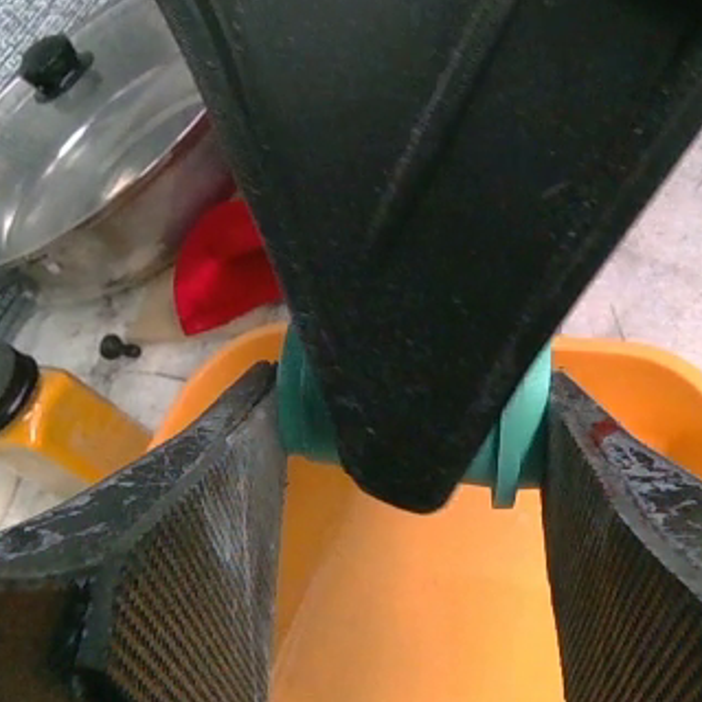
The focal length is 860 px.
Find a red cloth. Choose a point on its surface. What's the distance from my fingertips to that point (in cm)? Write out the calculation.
Where the fingertips would meet: at (390, 387), depth ≈ 15.0 cm
Red cloth: at (224, 279), depth ≈ 49.8 cm
Ahead = object depth − fingertip depth = 49.8 − 15.0 = 34.8 cm
Right of the fingertips ≈ -11.1 cm
Down from the fingertips ≈ -2.0 cm
Total distance = √(ahead² + right² + down²) = √(34.8² + (-11.1)² + (-2.0)²) = 36.6 cm
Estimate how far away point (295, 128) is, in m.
0.10
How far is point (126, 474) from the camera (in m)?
0.10
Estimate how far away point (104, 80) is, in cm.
64.0
